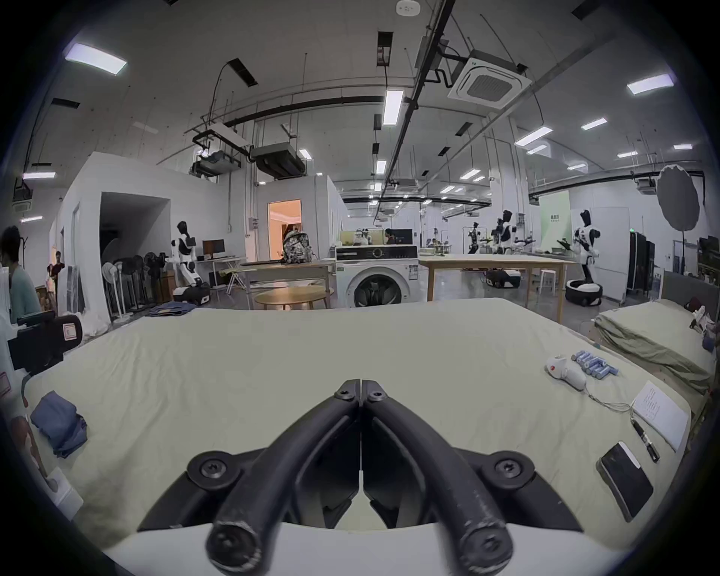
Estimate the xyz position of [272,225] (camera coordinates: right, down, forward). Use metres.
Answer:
(-2.900, -2.072, 6.469)

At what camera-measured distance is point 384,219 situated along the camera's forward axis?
26.292 ft

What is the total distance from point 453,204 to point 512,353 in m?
8.328

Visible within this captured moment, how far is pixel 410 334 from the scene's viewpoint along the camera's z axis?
0.680 metres

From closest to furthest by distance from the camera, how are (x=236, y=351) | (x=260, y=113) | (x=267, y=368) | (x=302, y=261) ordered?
(x=267, y=368), (x=236, y=351), (x=302, y=261), (x=260, y=113)

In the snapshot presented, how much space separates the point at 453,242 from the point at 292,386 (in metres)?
7.992

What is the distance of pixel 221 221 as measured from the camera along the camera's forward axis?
521.9cm

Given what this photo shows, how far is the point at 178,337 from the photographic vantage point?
0.605m

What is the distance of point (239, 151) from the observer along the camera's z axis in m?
4.432

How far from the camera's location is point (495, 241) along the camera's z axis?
446.7 centimetres

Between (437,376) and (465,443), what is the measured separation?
194 millimetres

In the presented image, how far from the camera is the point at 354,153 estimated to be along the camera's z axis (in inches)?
306.15

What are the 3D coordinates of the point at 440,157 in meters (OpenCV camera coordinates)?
(3.511, -5.684, 7.768)

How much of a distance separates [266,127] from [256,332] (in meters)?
7.459

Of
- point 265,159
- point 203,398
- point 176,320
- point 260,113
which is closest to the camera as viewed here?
point 203,398

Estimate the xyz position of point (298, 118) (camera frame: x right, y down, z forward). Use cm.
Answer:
(-190.4, -524.3, 505.1)

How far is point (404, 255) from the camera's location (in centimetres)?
144.1

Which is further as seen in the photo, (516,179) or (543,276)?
(516,179)

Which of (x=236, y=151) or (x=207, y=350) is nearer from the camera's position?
(x=207, y=350)

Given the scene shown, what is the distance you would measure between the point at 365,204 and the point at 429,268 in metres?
7.241

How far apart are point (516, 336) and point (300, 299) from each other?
1.536 metres

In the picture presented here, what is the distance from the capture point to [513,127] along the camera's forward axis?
14.378 ft

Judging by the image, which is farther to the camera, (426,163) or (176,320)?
(426,163)
